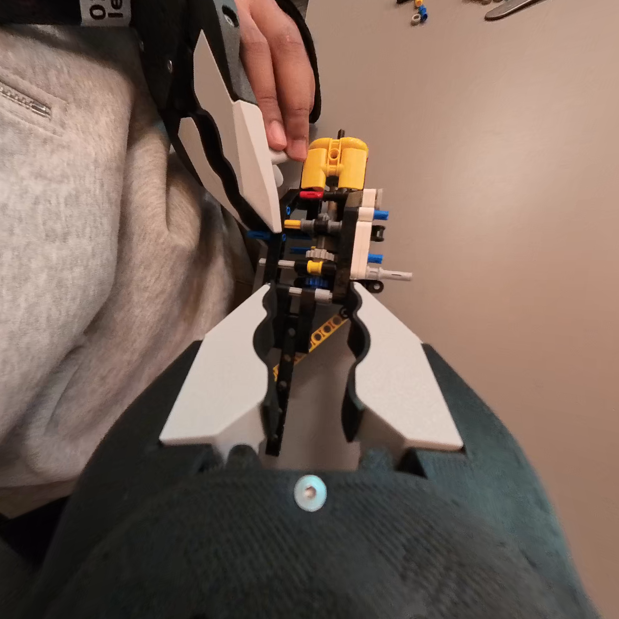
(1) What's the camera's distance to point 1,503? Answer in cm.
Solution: The depth is 25.0 cm.
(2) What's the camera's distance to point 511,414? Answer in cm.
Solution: The depth is 15.8 cm.
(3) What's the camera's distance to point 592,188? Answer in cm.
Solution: The depth is 17.1 cm.
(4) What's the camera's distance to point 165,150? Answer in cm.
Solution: The depth is 19.9 cm.
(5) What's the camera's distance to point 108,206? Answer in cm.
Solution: The depth is 15.5 cm.
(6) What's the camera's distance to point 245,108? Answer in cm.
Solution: The depth is 13.5 cm.
